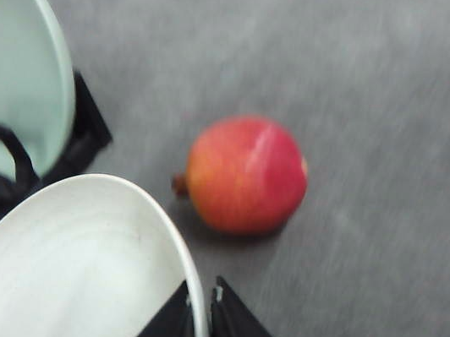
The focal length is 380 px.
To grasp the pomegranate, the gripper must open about 7.8 cm.
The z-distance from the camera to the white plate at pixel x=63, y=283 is 18.4 cm.
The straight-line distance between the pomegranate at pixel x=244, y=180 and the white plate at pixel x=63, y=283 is 11.1 cm.
